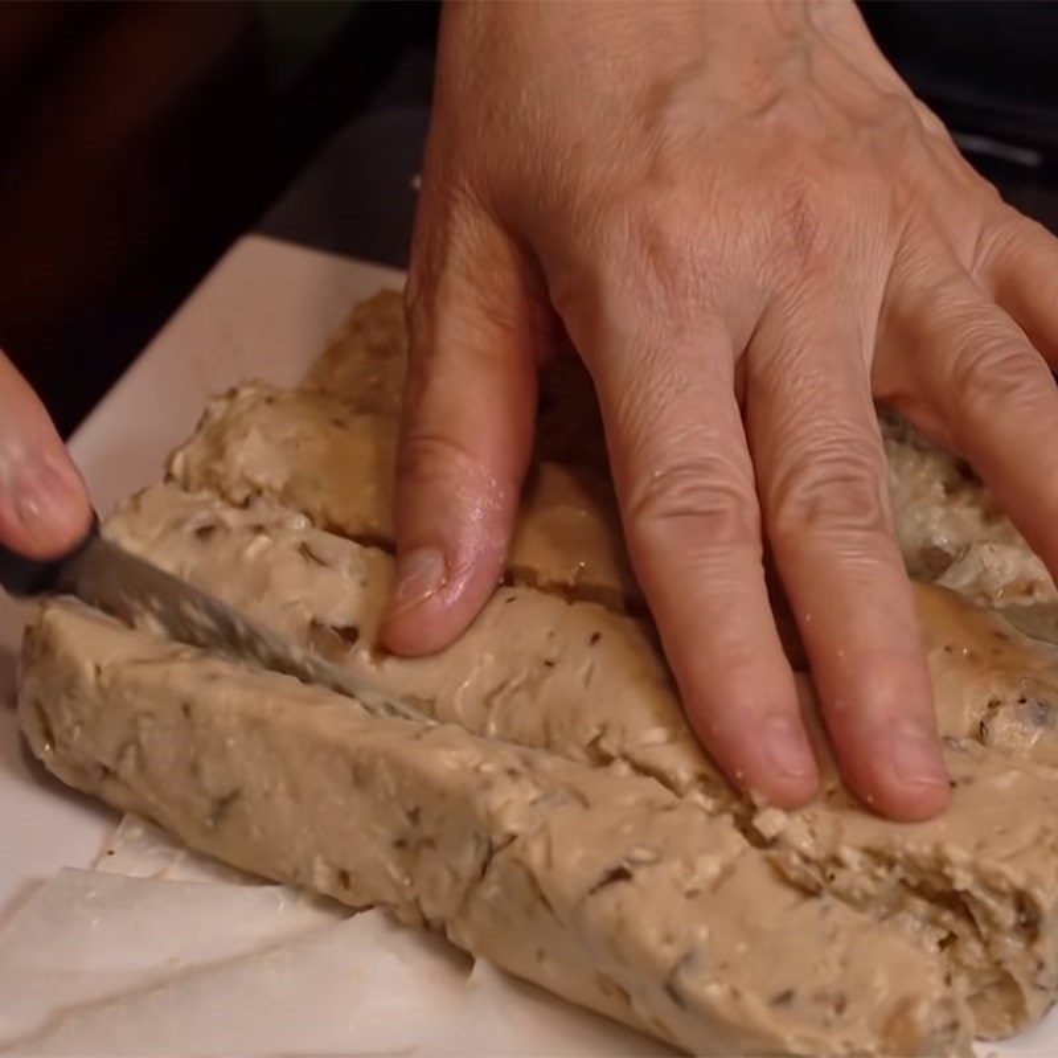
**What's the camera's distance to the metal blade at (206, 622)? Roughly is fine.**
~39 cm

